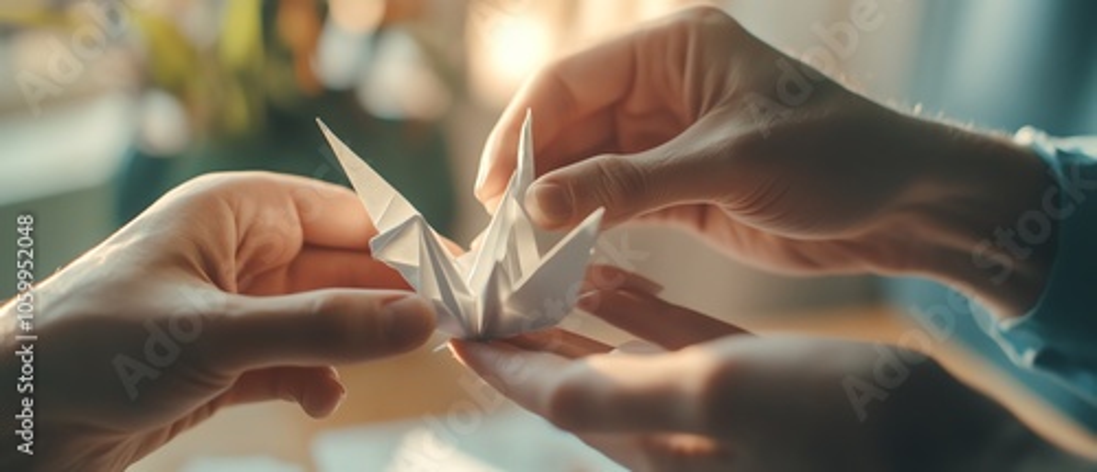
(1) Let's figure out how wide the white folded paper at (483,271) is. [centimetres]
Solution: 8.8 cm
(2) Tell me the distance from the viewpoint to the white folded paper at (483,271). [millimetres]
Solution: 437 mm
